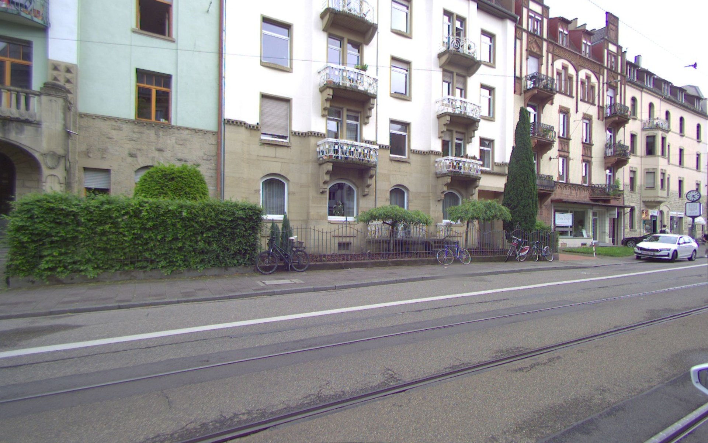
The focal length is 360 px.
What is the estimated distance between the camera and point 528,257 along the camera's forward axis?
56.2ft

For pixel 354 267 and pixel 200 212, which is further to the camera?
pixel 354 267

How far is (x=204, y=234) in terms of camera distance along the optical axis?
10.1m

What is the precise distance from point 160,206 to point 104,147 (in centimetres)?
667

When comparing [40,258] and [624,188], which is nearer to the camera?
[40,258]

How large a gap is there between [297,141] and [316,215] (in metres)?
3.58

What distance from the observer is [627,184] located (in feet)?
118

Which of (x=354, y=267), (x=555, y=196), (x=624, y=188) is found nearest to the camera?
(x=354, y=267)

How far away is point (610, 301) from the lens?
24.4 ft

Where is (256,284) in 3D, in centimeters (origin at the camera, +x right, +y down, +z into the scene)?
(-243, 139, 879)

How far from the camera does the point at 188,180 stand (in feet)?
35.6

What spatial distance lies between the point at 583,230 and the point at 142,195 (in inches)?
1327

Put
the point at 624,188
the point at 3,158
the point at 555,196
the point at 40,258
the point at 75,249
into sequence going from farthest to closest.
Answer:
the point at 624,188 → the point at 555,196 → the point at 3,158 → the point at 75,249 → the point at 40,258

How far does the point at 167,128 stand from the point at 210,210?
6919mm

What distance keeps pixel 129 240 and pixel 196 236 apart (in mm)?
1561

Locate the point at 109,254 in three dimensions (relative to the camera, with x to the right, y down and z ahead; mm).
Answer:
(-6389, 756, 9390)

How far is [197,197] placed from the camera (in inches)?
401

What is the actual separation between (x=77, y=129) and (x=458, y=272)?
14.5 meters

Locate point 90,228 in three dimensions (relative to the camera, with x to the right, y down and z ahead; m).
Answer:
(-6.42, 0.10, 8.74)

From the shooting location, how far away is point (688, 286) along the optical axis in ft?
31.6

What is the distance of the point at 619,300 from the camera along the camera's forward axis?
7638 millimetres

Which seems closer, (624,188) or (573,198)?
(573,198)

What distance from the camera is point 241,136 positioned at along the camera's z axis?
53.7ft
